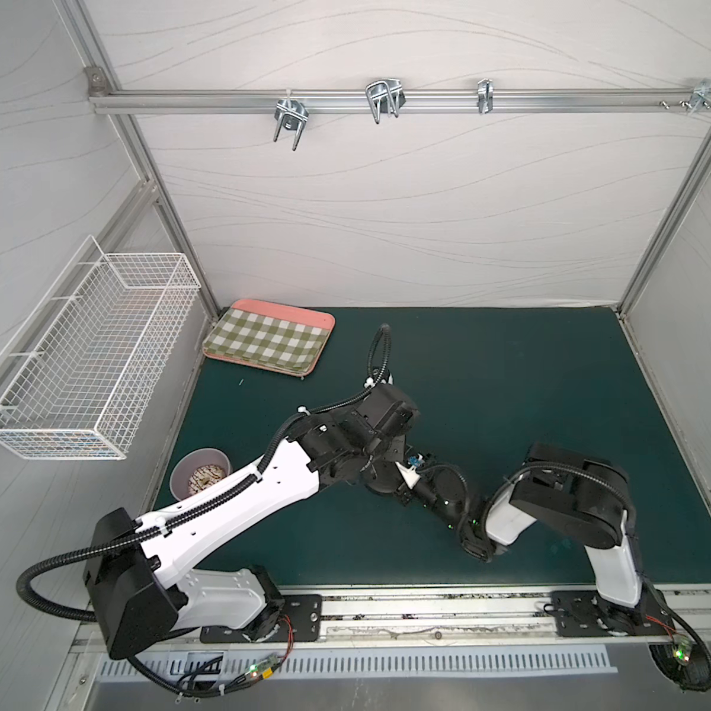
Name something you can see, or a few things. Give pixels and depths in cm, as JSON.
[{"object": "aluminium base rail", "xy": [351, 617], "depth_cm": 76.8}, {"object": "green white checkered cloth", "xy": [255, 339], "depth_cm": 116.2}, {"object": "pink plastic tray", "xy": [268, 310], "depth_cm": 123.2}]
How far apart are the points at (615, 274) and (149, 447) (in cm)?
125.0
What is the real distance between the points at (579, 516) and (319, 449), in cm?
31.9
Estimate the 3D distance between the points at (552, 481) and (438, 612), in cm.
37.2
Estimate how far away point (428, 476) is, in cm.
80.3
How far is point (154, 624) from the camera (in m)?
0.415
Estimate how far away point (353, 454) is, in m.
0.520
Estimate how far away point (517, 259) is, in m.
1.163
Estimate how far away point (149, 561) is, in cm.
40.2
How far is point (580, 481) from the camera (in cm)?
54.2
